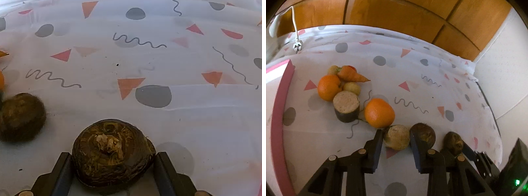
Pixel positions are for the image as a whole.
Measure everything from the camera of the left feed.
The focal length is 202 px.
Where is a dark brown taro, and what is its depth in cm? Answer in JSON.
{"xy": [112, 156], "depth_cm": 10.0}
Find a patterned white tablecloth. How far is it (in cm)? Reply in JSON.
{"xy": [183, 78], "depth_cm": 18.0}
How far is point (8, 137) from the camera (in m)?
0.122
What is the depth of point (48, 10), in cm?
28.4
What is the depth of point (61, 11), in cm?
28.3
